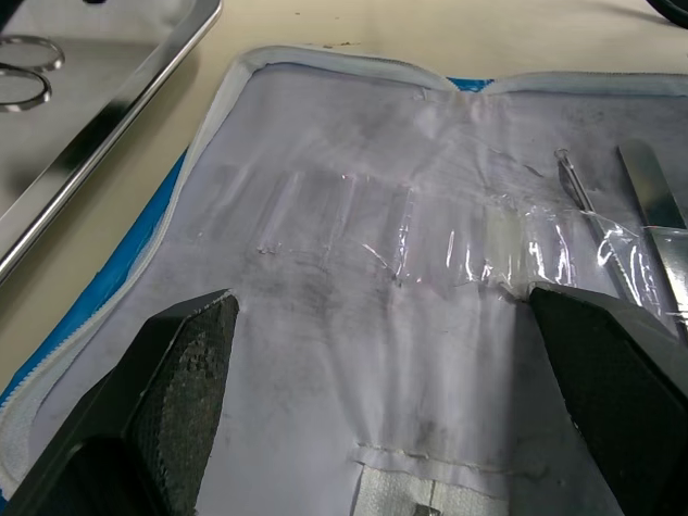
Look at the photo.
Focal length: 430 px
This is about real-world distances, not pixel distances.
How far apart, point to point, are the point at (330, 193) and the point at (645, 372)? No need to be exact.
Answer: 3 in
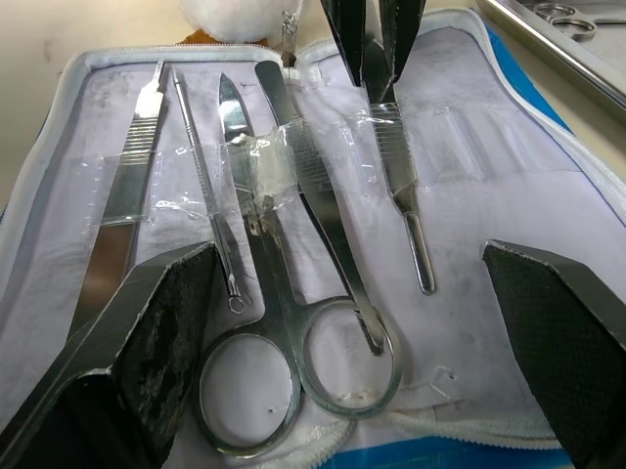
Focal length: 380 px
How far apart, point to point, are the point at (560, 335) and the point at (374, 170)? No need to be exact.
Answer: 3 in
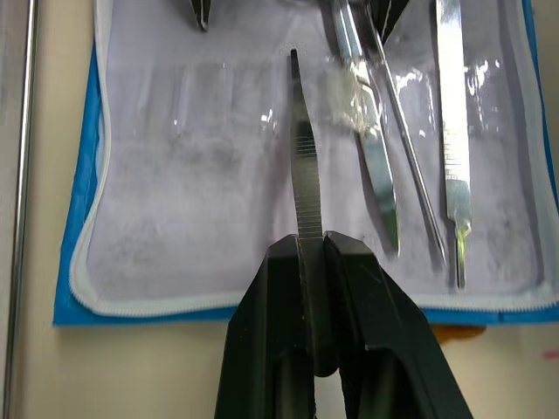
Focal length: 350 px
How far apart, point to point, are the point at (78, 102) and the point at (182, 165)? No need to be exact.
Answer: 2 in
